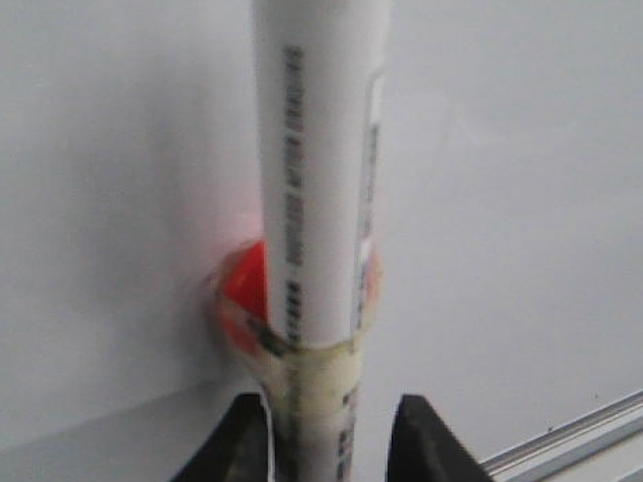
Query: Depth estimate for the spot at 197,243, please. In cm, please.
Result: Estimated at 11.3 cm.
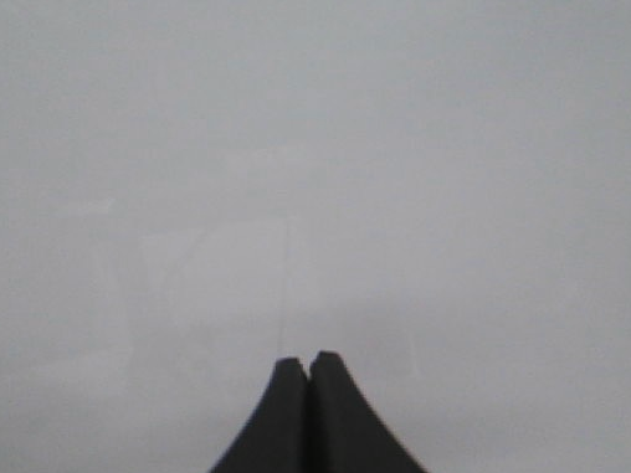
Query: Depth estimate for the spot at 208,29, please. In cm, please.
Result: Estimated at 27.8 cm.
